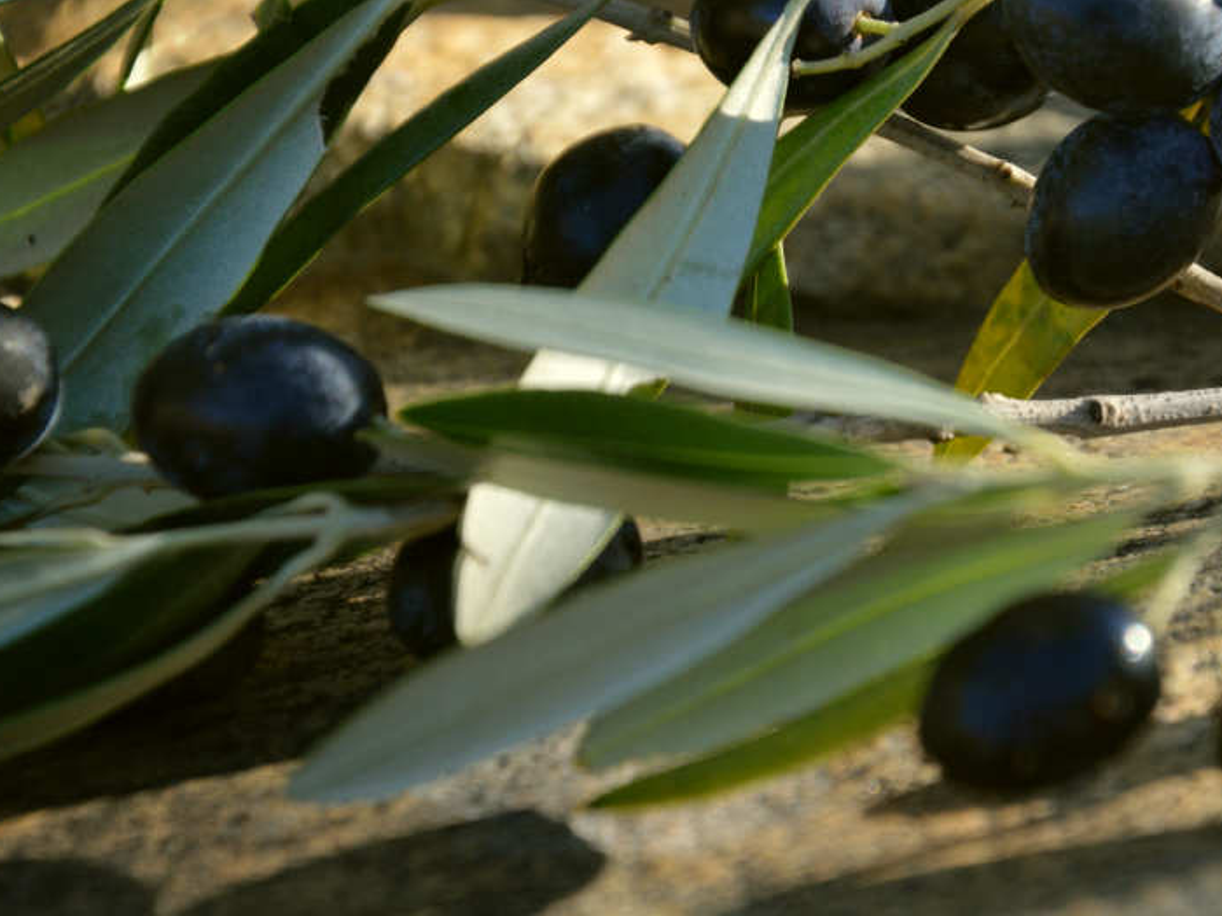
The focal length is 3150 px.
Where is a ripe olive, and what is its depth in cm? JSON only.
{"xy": [437, 584], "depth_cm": 21.9}
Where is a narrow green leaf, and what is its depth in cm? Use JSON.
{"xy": [633, 268], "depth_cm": 22.5}
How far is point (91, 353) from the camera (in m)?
0.23
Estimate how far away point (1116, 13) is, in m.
0.22
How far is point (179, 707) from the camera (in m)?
0.23
